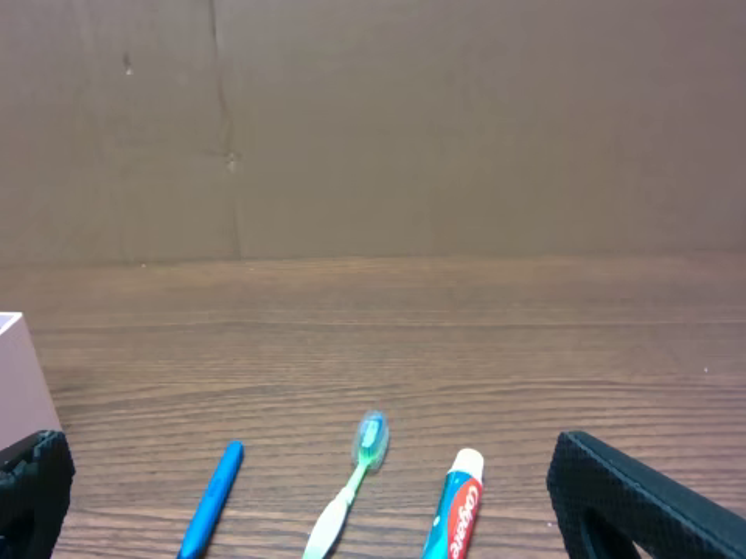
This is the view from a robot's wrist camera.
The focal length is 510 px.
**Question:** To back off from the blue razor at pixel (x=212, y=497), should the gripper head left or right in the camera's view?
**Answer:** right

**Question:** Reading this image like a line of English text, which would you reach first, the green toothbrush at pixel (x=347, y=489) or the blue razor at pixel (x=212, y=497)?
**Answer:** the blue razor

